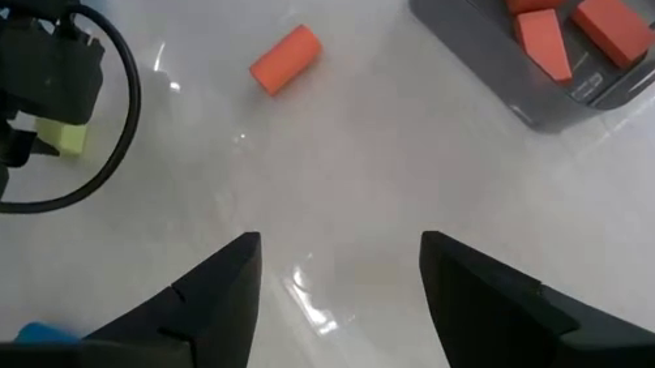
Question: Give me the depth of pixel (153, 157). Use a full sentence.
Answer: Pixel (153, 157) appears at a camera distance of 0.379 meters.

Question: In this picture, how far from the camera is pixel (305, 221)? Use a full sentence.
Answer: From the lens, pixel (305, 221) is about 0.355 meters away.

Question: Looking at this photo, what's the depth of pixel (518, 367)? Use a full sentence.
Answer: Relative to the camera, pixel (518, 367) sits at a depth of 0.070 meters.

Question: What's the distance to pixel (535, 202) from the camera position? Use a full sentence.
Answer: From the viewpoint of this photo, pixel (535, 202) is 0.340 meters away.

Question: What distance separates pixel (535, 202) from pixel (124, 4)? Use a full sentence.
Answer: Pixel (535, 202) and pixel (124, 4) sit about 0.422 meters from each other.

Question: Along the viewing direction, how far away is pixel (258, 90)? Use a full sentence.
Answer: Pixel (258, 90) is at a depth of 0.381 meters.

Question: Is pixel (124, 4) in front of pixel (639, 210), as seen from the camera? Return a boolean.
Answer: False

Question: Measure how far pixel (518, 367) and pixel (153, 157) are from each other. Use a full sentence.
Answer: distance from pixel (518, 367) to pixel (153, 157) is roughly 0.367 meters

